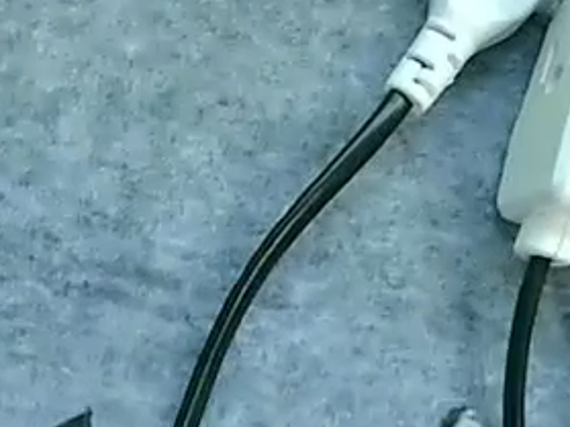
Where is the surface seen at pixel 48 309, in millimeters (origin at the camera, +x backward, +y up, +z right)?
(-167, -18, -44)

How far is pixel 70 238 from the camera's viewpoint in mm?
171

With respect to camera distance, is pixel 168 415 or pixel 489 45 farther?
pixel 489 45

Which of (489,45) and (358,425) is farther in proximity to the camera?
(489,45)

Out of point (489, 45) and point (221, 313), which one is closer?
point (221, 313)

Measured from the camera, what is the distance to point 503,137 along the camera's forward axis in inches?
7.30

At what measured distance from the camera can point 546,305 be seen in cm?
17.8

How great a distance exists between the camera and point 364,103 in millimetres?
183

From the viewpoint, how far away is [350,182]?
179mm

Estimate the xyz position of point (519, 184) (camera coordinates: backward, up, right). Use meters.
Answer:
(-0.171, 0.005, 0.040)

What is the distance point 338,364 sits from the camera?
6.72 inches

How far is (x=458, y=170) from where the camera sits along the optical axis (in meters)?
0.182

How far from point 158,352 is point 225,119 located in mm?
46

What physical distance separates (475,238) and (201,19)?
0.067 m

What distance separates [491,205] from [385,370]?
0.037 m

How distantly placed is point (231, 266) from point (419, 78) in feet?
0.156

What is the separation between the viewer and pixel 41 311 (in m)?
0.167

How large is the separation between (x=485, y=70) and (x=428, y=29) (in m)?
0.016

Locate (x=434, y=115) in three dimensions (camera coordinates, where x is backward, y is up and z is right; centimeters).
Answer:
(-18.5, 1.8, 2.8)

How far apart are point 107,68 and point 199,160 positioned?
0.084ft

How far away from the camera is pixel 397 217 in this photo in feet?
0.586
